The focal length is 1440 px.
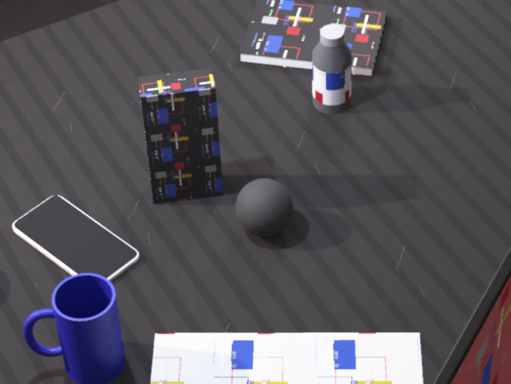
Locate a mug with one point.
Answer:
[84,338]

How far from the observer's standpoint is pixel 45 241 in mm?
1724

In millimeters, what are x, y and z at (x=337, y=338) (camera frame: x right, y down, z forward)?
(92, 164, 1610)

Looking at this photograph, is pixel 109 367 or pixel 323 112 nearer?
pixel 109 367

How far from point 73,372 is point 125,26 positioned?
63.2cm

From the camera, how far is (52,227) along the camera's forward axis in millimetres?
1740

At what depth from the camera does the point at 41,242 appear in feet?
5.653

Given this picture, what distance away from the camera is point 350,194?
1774 millimetres

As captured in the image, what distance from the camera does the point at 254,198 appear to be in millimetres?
1684

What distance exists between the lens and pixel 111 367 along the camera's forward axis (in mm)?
1566

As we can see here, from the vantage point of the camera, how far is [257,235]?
1.714 meters

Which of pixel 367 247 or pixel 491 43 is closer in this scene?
pixel 367 247

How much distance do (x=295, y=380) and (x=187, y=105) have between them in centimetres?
34.5

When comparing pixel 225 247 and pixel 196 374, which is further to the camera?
pixel 225 247

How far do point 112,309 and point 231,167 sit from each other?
0.358 m

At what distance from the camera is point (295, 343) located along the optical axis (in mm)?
1608

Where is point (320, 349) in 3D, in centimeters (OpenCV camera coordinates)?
(7.2, 17.5, 160.1)

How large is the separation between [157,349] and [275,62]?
511mm

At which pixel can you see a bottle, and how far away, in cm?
(331, 71), 183.2 cm
